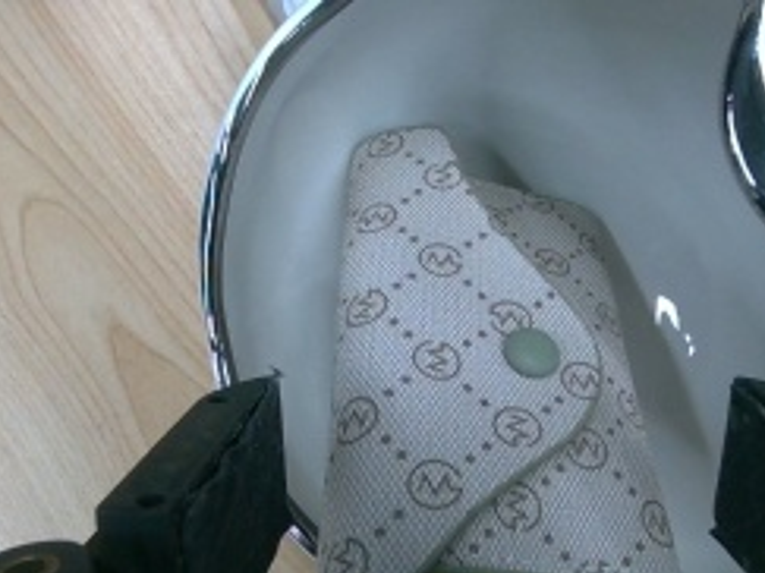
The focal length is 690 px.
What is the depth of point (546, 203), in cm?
16.5
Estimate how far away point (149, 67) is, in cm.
19.3
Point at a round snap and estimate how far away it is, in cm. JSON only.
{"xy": [527, 344], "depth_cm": 12.4}
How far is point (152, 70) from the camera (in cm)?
19.3
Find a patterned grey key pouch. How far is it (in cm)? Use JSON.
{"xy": [495, 521], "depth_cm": 11.0}
